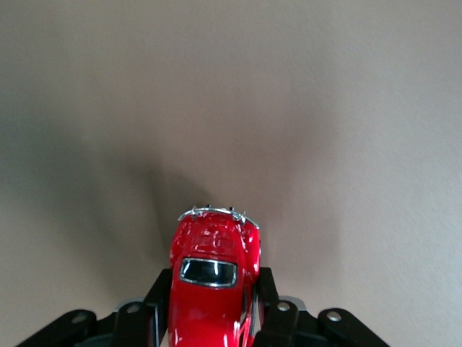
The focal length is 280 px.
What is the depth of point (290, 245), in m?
0.158
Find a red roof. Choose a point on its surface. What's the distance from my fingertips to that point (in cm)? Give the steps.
Where the fingertips would meet: pixel (215, 282), depth ≈ 16.4 cm
Red roof: pixel (204, 312), depth ≈ 11.7 cm
Forward = object depth - fingertip depth = 11.7 - 16.4 = -4.7 cm
Right of the fingertips ≈ -0.2 cm
Down from the fingertips ≈ -0.5 cm
Distance = √(forward² + right² + down²) = √((-4.7)² + (-0.2)² + (-0.5)²) = 4.7 cm
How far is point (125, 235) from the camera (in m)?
0.176
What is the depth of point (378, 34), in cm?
12.8
